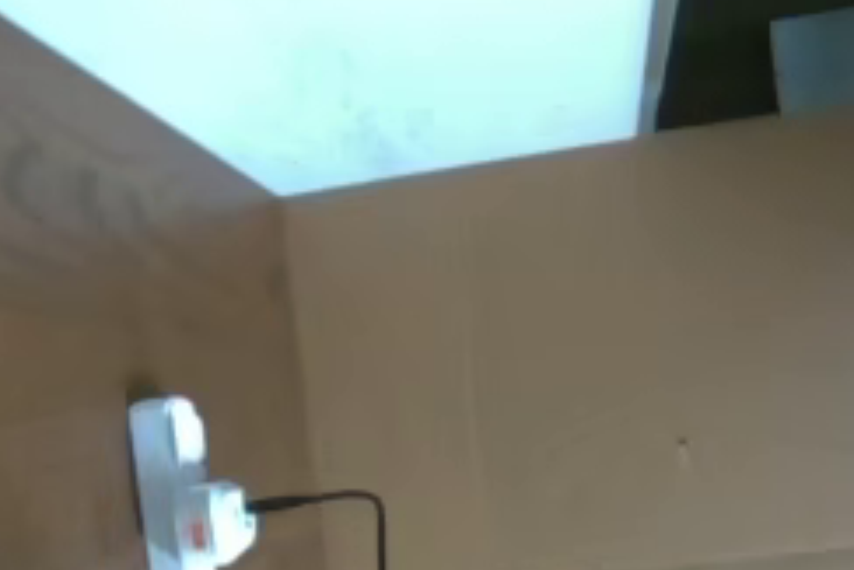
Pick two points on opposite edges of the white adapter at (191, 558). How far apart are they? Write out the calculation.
True size ≈ 5.9 cm
Endpoints: (151, 565), (244, 551)
Size in the image = √((244 - 151)² + (565 - 551)²) = 94 px
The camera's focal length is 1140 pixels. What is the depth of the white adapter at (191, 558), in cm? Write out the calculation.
Depth = focal length × true size / size in the image = 1140 × 5.9 / 94 = 71.6 cm
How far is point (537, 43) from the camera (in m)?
0.757
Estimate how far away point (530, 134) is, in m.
1.000
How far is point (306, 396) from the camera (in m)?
1.134
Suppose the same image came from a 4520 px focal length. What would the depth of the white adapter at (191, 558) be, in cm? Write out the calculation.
Depth = focal length × true size / size in the image = 4520 × 5.9 / 94 = 283.7 cm
